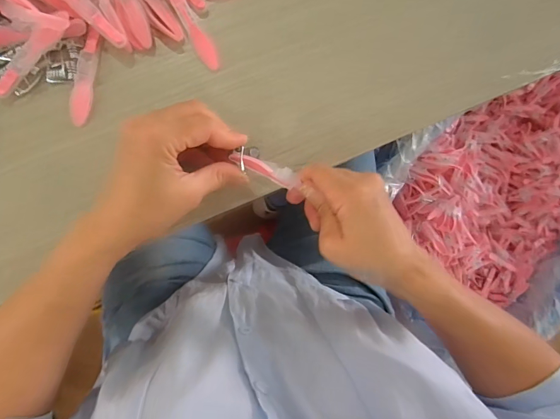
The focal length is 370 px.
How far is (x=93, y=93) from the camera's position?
0.939ft

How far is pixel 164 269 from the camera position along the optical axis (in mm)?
477

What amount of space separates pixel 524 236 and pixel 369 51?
734mm

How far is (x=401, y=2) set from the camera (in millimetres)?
326

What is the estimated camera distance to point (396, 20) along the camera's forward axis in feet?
1.08

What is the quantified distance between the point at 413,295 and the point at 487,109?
76.5 centimetres

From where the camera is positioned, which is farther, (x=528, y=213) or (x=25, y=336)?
(x=528, y=213)

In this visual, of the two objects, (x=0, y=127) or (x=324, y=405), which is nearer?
(x=324, y=405)

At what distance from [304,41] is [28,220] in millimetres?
266

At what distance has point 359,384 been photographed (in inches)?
9.12

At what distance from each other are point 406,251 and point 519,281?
0.72m

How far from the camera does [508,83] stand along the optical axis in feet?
1.13

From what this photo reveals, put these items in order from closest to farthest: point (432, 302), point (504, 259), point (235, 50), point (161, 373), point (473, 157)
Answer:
point (161, 373) < point (432, 302) < point (235, 50) < point (473, 157) < point (504, 259)

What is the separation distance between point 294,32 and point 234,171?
5.21 inches

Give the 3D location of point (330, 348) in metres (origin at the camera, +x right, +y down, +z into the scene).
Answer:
(0.035, 0.098, 0.264)

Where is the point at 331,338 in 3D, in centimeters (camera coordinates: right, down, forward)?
(3.7, 9.4, 27.4)

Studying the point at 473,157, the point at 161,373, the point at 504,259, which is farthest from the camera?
the point at 504,259

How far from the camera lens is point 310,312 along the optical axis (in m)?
0.32

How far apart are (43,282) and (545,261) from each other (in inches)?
37.17

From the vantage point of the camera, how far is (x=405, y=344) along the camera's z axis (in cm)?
24.8

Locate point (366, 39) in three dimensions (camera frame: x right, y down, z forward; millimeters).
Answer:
(76, -150, 327)

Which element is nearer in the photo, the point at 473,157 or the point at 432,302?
the point at 432,302

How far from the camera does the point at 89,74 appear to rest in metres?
0.28
